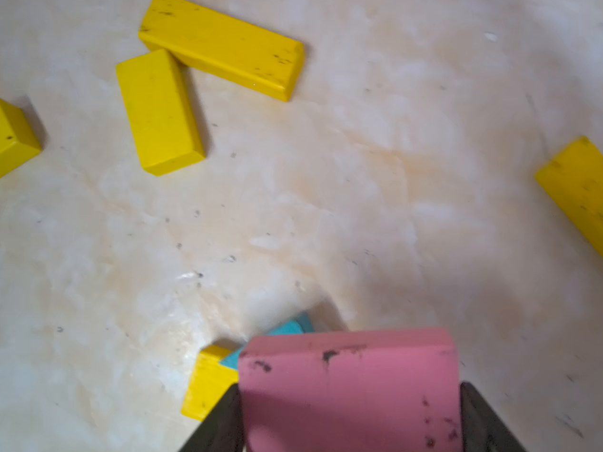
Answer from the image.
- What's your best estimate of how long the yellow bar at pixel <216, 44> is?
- 0.094 metres
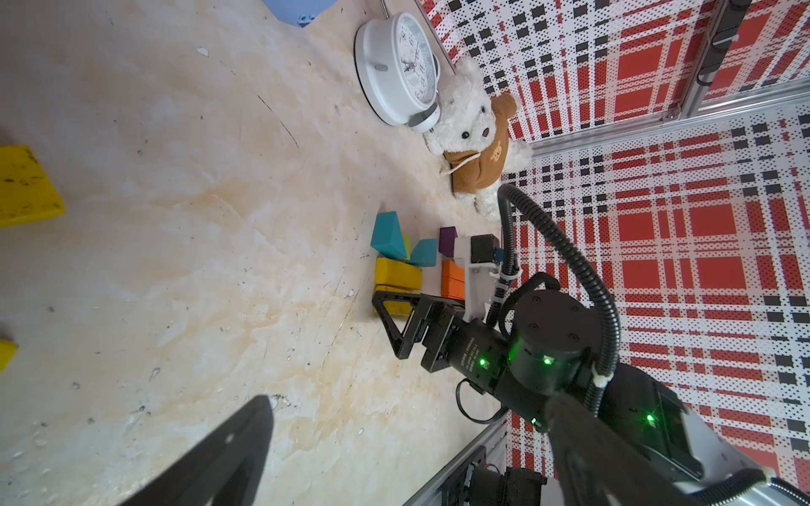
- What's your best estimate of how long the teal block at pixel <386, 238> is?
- 0.055 metres
